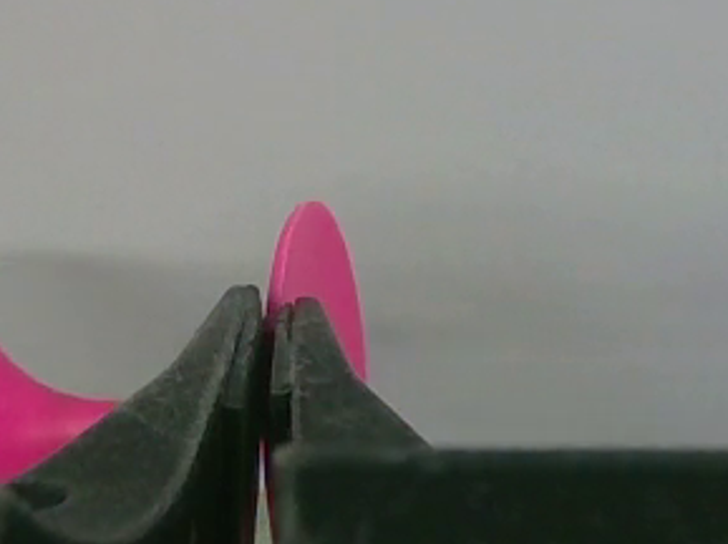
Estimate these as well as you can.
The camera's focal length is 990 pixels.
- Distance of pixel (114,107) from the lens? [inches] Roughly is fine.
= 13
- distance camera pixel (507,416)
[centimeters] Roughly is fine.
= 53
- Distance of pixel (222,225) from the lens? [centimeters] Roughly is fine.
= 39
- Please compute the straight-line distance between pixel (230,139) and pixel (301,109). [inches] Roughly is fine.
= 1
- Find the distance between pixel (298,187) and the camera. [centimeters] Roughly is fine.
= 37
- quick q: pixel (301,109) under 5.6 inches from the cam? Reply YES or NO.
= NO
